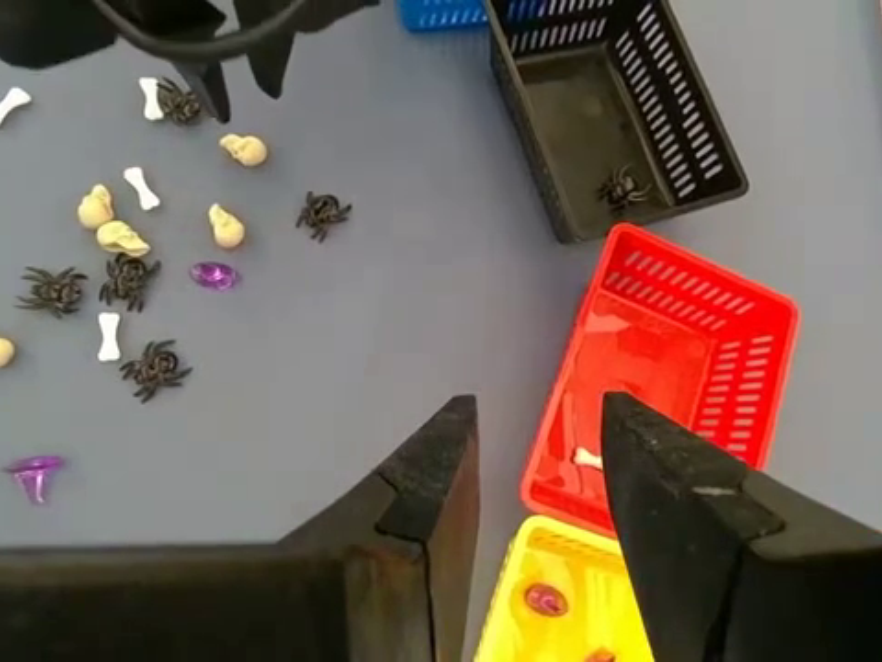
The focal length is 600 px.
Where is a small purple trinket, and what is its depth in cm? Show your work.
Position in the image: (214, 274)
Edges: (192, 275), (239, 275)
Size in the image = 239 - 192 = 47 px
Real size ≈ 2.5 cm
Depth = focal length * real size / size in the image = 600 * 2.5 / 47 = 31.9 cm
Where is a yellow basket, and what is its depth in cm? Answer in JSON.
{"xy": [585, 576], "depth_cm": 32.1}
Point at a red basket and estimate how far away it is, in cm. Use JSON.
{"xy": [684, 337], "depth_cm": 36.5}
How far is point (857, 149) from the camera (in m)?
0.426
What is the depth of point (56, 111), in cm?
32.7
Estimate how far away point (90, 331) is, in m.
0.305
